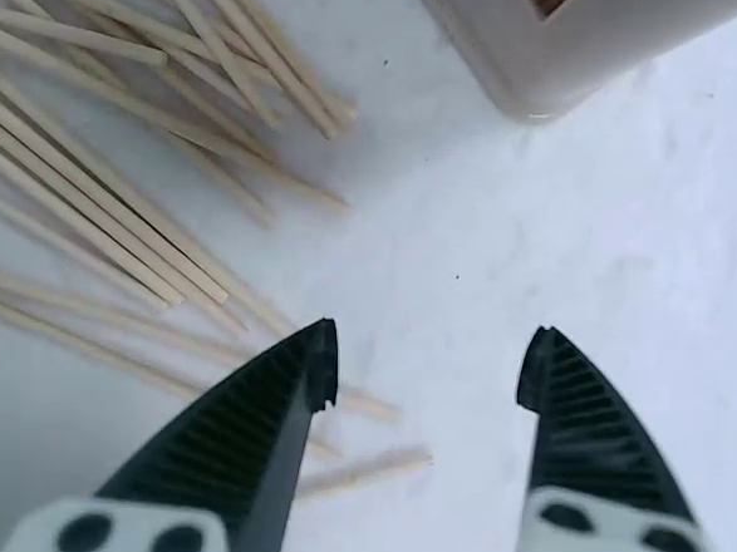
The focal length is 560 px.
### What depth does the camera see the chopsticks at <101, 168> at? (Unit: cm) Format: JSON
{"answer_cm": 20.1}

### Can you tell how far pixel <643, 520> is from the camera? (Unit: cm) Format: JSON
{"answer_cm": 7.7}

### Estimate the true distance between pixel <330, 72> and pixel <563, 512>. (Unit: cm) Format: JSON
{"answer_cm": 16.8}

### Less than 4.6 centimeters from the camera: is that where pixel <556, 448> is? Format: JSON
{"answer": false}

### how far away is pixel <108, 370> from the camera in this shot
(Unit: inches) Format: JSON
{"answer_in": 8.1}

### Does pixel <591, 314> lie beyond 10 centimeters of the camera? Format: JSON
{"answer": true}

